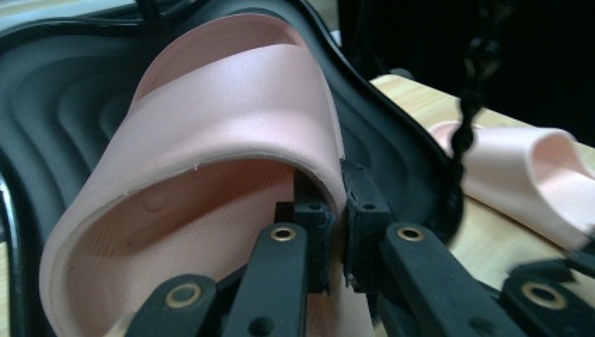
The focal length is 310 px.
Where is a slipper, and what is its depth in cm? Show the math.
Position in the image: (529, 179)
Endpoints: (528, 226), (531, 128)
Size in the image = √((531 - 528)² + (226 - 128)²) = 98 px
Physical size ≈ 9.8 cm
Distance from the camera = focal length × physical size / size in the image = 310 × 9.8 / 98 = 31.0 cm
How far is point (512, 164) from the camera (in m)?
0.297
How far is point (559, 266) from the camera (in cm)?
24.0
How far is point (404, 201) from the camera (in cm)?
21.7
